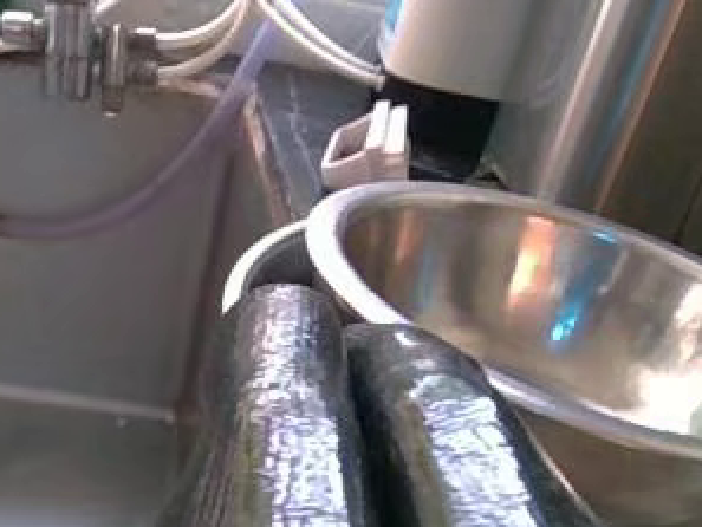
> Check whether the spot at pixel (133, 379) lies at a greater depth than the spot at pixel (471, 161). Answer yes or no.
Yes
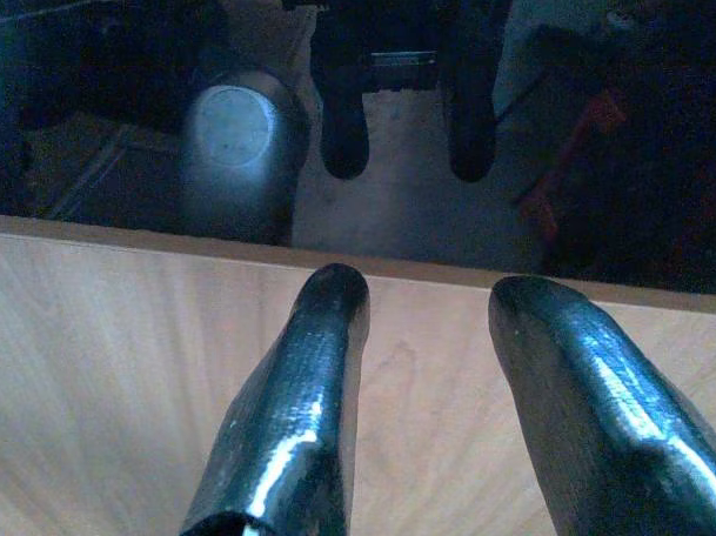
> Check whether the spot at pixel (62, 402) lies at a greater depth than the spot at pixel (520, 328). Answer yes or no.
Yes
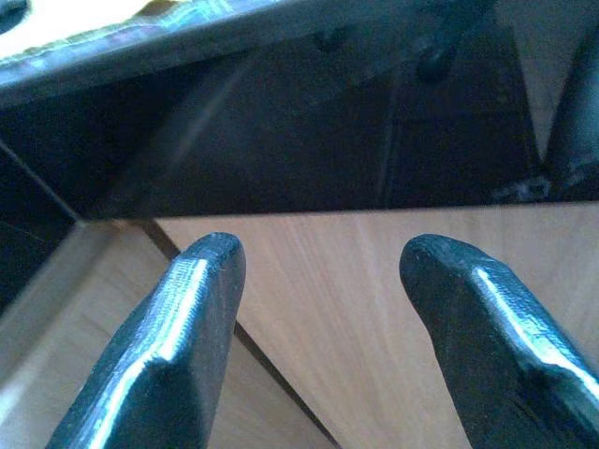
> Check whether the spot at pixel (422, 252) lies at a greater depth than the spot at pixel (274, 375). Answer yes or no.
No
